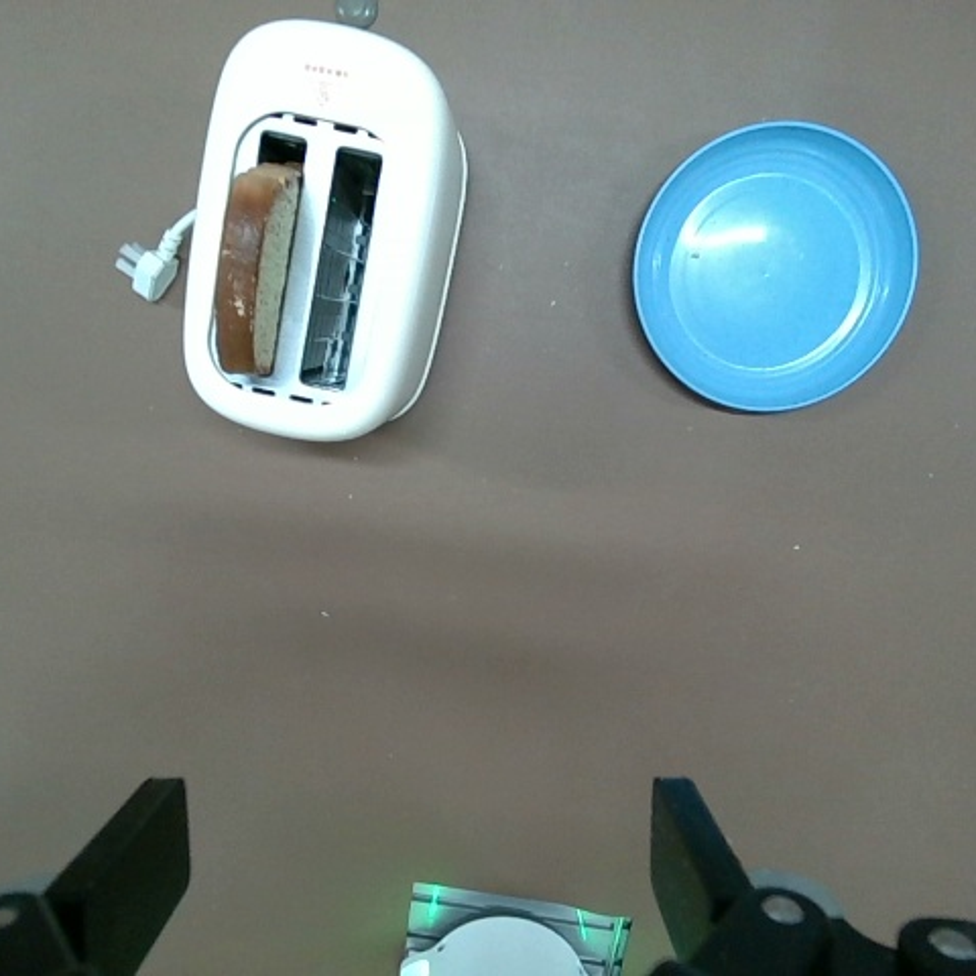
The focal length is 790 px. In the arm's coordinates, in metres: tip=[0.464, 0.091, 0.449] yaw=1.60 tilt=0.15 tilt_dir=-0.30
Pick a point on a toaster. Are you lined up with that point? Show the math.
Toaster: pixel (328, 230)
Where the gripper would land: (488, 439)
Gap right in the picture ≈ -0.081 m
Gap up in the picture ≈ 0.142 m
Picture right, in the arm's axes = (cos(yaw), sin(yaw)) = (cos(1.60), sin(1.60)) = (-0.029, 1.000)
Picture up, in the arm's axes = (-sin(yaw), cos(yaw)) = (-1.000, -0.029)
Move = gap right · picture right + gap up · picture up = -0.081 · (-0.029, 1.000) + 0.142 · (-1.000, -0.029) = (-0.140, -0.085) m
New position = tip + move = (0.464, 0.091) + (-0.140, -0.085) = (0.324, 0.006) m
Length of the move = √((-0.140)² + (-0.085)²) = 0.164 m
Lined up (within 0.02 m)? 0.164 ≥ 0.02, so no
